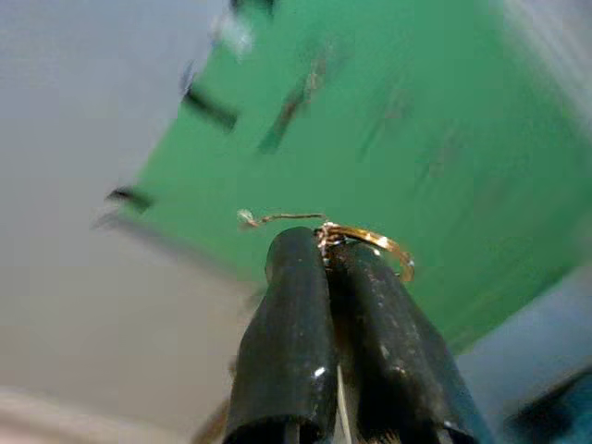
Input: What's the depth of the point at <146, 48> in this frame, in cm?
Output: 37.2 cm
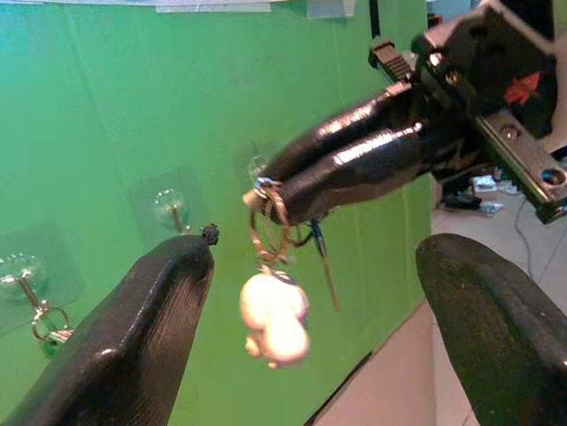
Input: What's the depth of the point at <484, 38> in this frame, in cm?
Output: 12.1 cm
